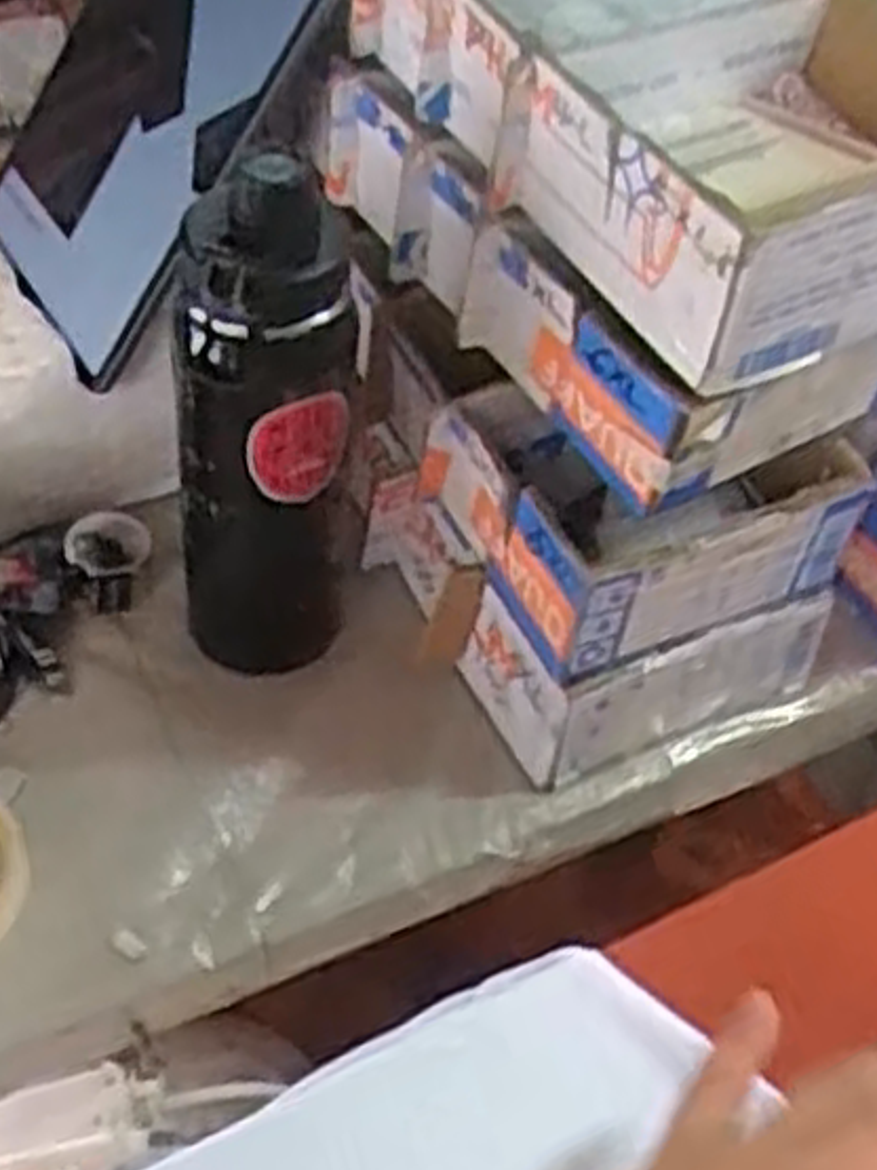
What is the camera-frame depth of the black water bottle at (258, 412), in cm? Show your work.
Edges: (268, 150), (268, 674)
Real span across the view ≈ 23.6 cm
Apparent span = 674 - 150 = 524 px
Focal length ≈ 1480 px
Distance from the camera = focal length * real span / apparent span = 1480 * 23.6 / 524 = 66.7 cm
